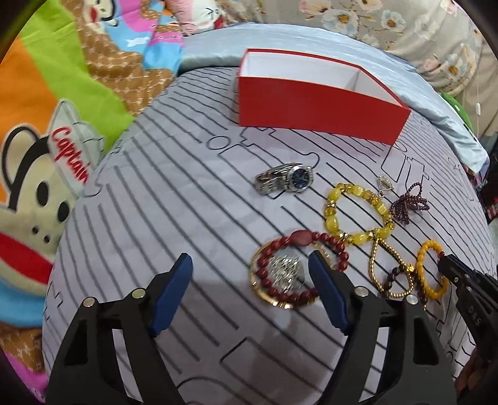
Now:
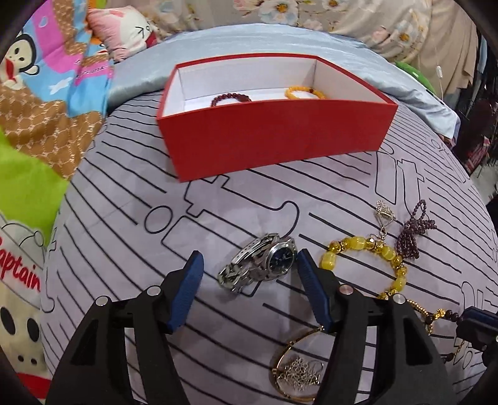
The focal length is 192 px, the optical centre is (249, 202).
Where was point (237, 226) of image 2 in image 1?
[275, 157]
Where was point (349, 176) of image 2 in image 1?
[362, 152]
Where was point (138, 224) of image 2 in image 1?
[201, 143]
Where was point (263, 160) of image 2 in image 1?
[302, 125]
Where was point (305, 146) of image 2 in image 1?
[333, 122]
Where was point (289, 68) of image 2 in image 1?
[336, 71]
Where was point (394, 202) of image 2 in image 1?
[395, 181]
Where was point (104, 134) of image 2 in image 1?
[176, 87]
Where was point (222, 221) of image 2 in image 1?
[265, 152]
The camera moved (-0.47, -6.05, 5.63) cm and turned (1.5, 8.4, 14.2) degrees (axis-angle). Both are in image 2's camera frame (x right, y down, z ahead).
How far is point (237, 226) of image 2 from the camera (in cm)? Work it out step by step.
Match in image 1: (275, 157)
Lens distortion: small
With the camera's turn undone = (275, 157) rotated by (-1.5, -8.4, -14.2) degrees = (236, 161)
Disparity in y = 161 − 226 = -65 px
Pixels from centre = 161 − 202 = -41 px
Depth = (focal length × move down − pixels from centre × move ahead) ÷ disparity = (192 × (-6.05) − (-41) × 5.63) ÷ (-65) = (-1161.6 − (-230.83)) ÷ (-65) = -930.77 ÷ (-65) = 14.3 cm
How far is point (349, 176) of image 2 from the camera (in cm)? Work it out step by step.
Match in image 1: (362, 152)
Lens distortion: too large to triangulate
Depth by eye ≈ 16.5 cm
